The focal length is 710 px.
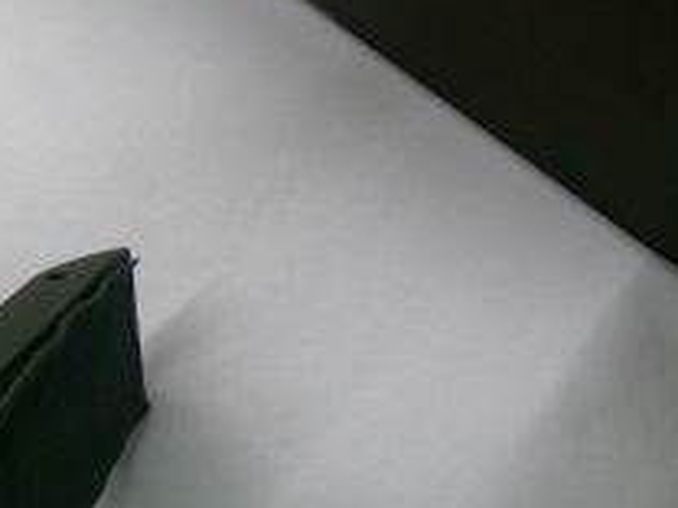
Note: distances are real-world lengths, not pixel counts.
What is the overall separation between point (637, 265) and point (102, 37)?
104 mm

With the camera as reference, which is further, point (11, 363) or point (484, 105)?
point (484, 105)

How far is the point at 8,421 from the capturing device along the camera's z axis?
0.06 m

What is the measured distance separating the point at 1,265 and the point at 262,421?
45mm

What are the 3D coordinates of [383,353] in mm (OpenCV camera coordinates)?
(7, 15, 104)

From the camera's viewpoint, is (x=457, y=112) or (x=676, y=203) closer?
(x=676, y=203)

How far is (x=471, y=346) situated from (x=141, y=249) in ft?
0.18

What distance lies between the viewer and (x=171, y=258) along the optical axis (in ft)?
0.37

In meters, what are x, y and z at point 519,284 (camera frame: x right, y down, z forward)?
(0.028, 0.005, 0.108)

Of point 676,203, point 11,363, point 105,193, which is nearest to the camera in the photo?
point 11,363

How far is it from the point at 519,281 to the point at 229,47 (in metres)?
0.07

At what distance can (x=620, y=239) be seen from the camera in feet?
0.36

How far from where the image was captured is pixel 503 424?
9.8 cm

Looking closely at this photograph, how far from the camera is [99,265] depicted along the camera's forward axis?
0.09 m

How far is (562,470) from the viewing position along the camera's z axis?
0.312ft

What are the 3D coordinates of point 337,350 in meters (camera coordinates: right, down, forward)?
(0.000, 0.014, 0.105)

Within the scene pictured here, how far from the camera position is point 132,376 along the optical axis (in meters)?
0.09

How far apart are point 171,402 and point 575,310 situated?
0.06 m

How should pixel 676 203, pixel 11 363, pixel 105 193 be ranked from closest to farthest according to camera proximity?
1. pixel 11 363
2. pixel 676 203
3. pixel 105 193

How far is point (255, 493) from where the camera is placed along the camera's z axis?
0.315 feet

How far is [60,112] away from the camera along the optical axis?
12.7cm

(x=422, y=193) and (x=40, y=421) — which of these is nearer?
(x=40, y=421)

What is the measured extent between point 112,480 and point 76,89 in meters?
0.07
